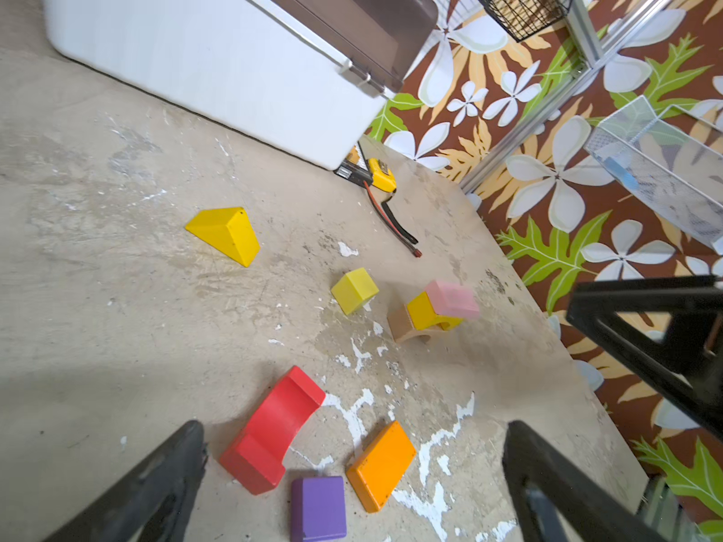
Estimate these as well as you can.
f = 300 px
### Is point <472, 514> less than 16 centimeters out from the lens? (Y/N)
N

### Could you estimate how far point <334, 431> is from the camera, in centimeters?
Maybe 23.2 centimeters.

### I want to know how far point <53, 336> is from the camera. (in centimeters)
It's 16.0 centimeters away.

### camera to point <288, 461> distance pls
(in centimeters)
It's roughly 20.0 centimeters from the lens.

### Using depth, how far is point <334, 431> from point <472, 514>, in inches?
That's roughly 5.9 inches.

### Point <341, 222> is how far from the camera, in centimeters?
39.4 centimeters.

